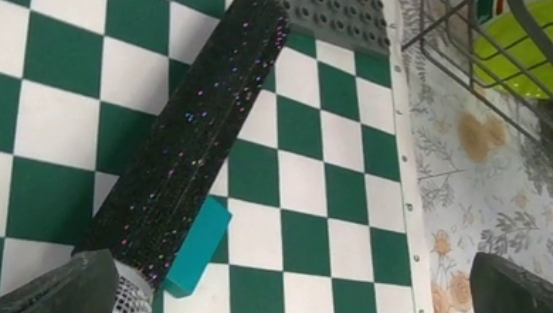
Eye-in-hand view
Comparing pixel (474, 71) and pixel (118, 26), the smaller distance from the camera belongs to pixel (118, 26).
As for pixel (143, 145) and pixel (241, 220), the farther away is pixel (241, 220).
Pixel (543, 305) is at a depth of 10 cm.
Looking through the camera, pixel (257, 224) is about 34 cm away.
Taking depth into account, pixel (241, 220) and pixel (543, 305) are 24 cm apart.
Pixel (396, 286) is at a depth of 40 cm.
